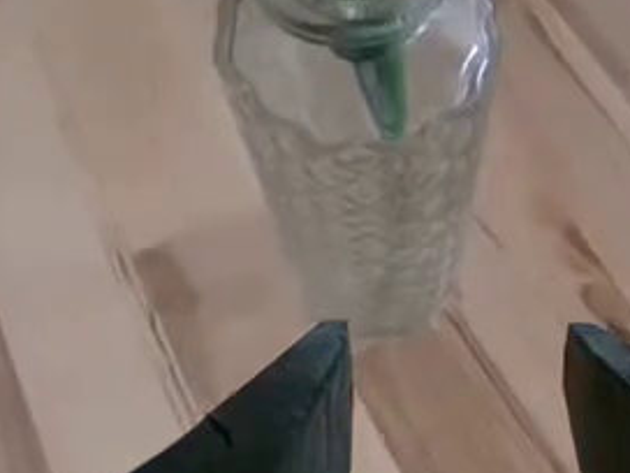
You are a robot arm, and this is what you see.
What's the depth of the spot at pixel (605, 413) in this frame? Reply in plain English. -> It's 8.5 centimeters away.
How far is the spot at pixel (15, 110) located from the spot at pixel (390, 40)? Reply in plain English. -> Straight line: 19.5 centimeters.
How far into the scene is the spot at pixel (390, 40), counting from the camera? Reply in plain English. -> 12.1 centimeters, roughly.
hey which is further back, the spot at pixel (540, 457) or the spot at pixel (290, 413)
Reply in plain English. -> It would be the spot at pixel (540, 457).
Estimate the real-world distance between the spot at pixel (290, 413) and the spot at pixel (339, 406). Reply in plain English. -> They're about 1.4 centimeters apart.
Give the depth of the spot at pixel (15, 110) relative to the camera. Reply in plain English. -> The spot at pixel (15, 110) sits about 27.6 centimeters away.
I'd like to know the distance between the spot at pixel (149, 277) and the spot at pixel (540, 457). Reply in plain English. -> approx 13.2 centimeters
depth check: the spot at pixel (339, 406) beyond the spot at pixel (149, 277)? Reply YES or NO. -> NO
